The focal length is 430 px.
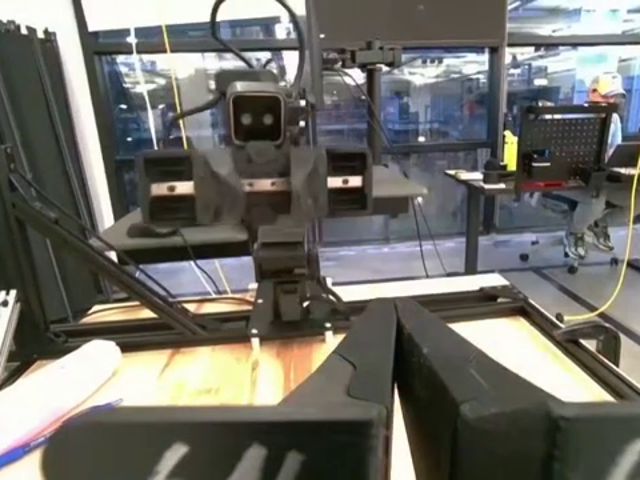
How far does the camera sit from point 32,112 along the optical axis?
108.29 inches

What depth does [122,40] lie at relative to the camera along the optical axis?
3.285 metres

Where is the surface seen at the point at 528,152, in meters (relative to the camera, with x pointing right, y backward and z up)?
(1.067, -2.113, 0.446)

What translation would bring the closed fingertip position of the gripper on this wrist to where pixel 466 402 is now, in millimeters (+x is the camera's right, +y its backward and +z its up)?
(0, 51, -4)

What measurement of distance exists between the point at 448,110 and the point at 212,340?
128.31 inches

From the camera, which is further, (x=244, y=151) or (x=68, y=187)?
(x=68, y=187)

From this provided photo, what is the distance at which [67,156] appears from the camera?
2.960 meters

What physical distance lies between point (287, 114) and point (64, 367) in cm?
41.4

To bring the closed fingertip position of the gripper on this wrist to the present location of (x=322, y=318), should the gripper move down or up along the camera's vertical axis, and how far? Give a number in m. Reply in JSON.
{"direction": "down", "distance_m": 0.098}

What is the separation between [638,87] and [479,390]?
4.364 m

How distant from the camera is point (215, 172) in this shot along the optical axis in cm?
34.8

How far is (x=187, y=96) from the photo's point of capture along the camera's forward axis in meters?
3.422

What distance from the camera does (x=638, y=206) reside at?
7.720ft

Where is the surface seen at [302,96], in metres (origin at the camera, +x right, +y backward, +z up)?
(-0.015, -0.383, 0.127)

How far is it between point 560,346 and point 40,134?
3144 millimetres

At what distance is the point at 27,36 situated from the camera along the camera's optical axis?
2774 mm

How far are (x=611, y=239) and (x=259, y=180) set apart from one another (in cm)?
354.6

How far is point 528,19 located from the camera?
3.235 m

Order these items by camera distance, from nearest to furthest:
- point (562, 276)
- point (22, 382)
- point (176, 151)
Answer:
point (176, 151) → point (22, 382) → point (562, 276)

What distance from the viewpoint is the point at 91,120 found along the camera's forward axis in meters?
3.225

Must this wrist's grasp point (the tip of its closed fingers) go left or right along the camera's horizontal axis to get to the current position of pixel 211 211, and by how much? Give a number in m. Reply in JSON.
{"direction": "left", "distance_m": 0.106}

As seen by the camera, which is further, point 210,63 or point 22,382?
point 210,63

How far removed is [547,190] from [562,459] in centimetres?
247.4

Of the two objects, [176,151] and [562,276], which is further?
[562,276]

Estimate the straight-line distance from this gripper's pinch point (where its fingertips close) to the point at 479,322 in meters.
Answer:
0.589

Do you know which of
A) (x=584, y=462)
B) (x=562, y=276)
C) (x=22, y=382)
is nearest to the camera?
(x=584, y=462)

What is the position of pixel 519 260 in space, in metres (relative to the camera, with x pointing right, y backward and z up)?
(1.506, -3.134, -0.156)
